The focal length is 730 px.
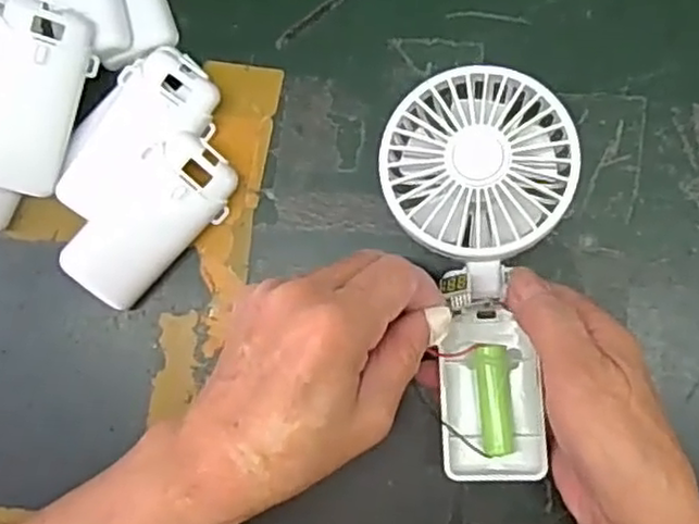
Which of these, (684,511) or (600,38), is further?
(600,38)

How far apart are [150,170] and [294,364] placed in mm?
150

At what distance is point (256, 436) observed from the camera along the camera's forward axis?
0.881ft

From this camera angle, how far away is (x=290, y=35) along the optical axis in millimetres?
390

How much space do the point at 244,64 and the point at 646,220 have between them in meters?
0.221

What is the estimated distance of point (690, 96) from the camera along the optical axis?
36.0 centimetres

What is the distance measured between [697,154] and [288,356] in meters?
0.230

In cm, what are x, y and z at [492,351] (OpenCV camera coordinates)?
(6.5, 4.1, 33.3)

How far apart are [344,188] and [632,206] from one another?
14.4 cm

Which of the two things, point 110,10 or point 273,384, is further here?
point 110,10

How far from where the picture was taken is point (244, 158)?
38.4 centimetres

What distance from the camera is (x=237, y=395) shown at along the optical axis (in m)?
0.276

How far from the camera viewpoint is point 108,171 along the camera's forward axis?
1.211 feet

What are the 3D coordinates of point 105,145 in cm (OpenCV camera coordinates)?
(-12.3, -5.9, 37.0)

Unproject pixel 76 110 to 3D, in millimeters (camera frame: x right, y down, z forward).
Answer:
(-140, -78, 376)

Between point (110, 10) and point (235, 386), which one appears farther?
point (110, 10)

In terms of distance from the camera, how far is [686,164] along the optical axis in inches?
14.09

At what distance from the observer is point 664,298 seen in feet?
1.161

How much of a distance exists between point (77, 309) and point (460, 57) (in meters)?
0.242

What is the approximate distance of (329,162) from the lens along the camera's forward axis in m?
0.380

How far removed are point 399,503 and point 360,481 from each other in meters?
0.022
